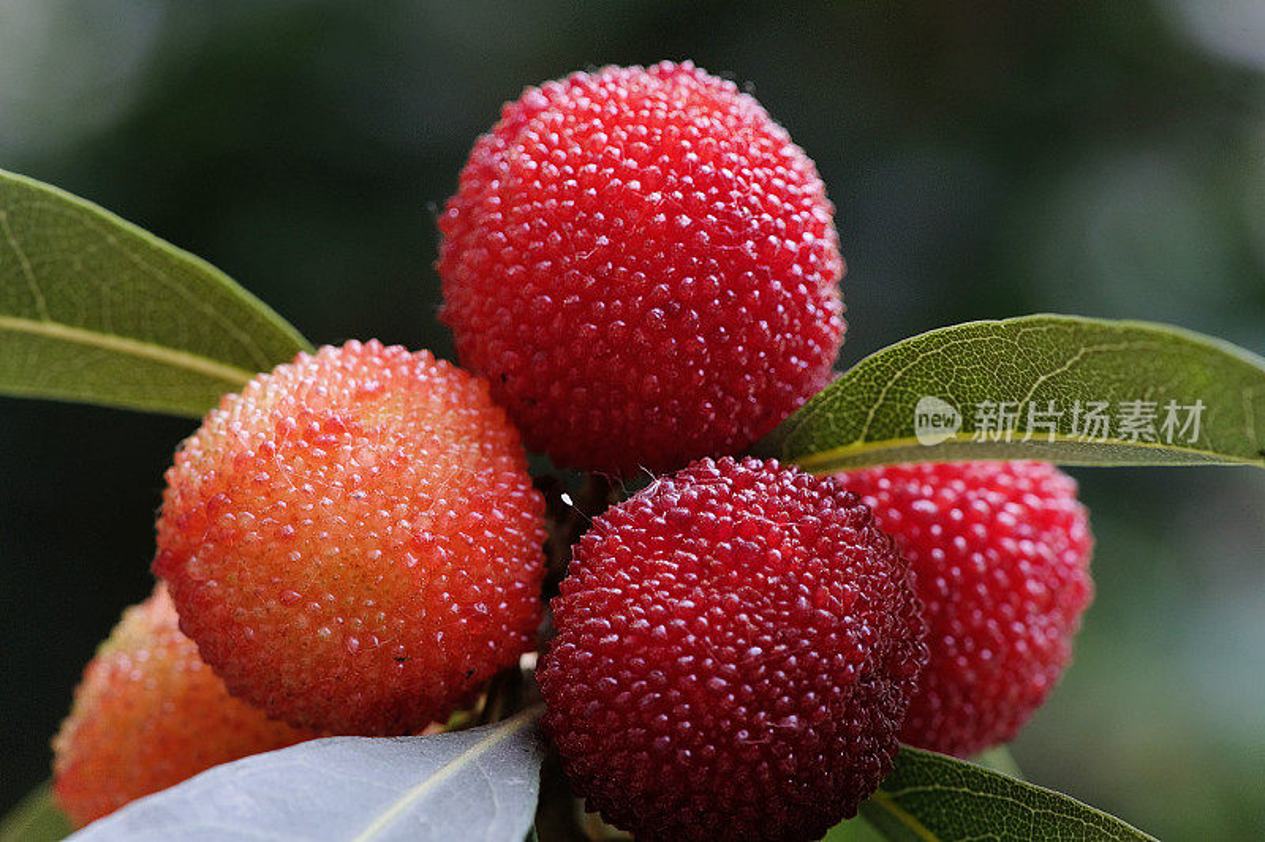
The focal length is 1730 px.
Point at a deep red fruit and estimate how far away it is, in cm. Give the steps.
Pixel: (641, 269)
Edge pixels: (524, 95), (758, 436)
Apparent span = √((758 − 524)² + (436 − 95)²) = 414 px
Actual span ≈ 2.6 cm
Depth = focal length × actual span / apparent span = 1730 × 2.6 / 414 = 10.9 cm
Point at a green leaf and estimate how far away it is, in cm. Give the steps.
Pixel: (978, 806)
Edge pixels: (870, 796), (1151, 838)
Apparent span = √((1151 − 870)² + (838 − 796)²) = 284 px
Actual span ≈ 1.8 cm
Depth = focal length × actual span / apparent span = 1730 × 1.8 / 284 = 11.0 cm
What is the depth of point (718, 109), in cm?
11.3
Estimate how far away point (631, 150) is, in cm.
10.9
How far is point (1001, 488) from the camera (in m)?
0.124
